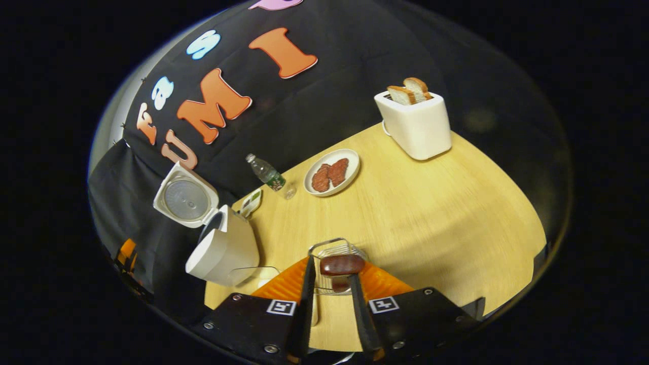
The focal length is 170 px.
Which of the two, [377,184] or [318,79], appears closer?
[377,184]

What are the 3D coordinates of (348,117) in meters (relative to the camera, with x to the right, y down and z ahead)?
(0.103, -0.341, 0.642)

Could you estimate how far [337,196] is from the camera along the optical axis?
0.46 m

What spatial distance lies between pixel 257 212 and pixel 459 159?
0.77m

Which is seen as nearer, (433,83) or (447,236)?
(447,236)

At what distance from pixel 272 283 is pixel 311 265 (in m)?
0.04

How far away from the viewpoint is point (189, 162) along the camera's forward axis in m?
0.76

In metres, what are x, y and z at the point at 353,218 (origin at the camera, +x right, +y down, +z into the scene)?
(0.068, 0.085, 0.370)

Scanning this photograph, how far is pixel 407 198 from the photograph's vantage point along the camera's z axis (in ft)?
1.05

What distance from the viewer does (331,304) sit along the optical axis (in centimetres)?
23.1

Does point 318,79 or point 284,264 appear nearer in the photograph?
point 284,264

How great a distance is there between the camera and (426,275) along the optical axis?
0.19 metres

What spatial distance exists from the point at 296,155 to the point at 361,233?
1.908ft

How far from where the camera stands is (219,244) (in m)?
0.31

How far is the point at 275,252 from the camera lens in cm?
42.9

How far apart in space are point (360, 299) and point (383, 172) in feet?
1.27

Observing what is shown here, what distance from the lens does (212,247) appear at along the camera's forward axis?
29.5 centimetres

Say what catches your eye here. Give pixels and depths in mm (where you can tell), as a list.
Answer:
- chopstick holder (329, 248)
- wooden spoon (341, 264): 123 mm
